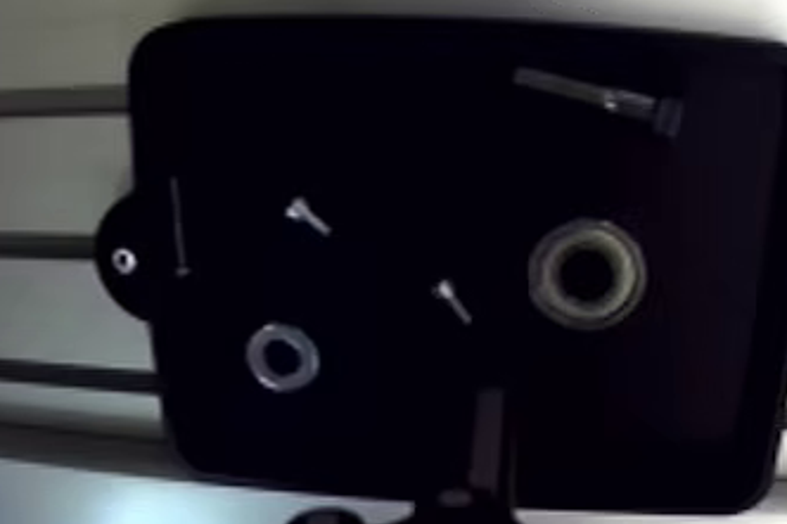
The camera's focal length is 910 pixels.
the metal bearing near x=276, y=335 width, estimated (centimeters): 2
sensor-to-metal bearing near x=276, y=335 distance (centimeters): 28
